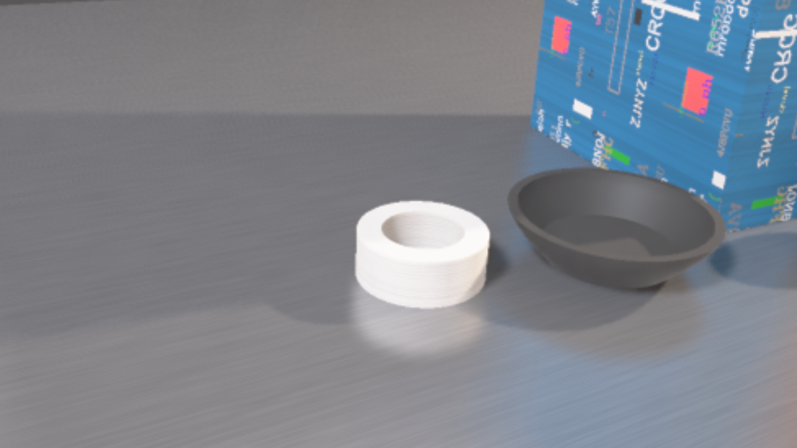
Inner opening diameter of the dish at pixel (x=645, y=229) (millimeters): 78
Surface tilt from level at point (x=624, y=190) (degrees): 56
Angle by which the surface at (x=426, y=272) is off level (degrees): 90
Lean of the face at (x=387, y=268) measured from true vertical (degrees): 0
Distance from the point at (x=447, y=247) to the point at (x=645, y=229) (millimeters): 102
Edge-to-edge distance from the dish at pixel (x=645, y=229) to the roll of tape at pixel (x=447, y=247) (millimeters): 12
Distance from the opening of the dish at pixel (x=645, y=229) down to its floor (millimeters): 16
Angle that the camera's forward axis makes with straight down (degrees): 63
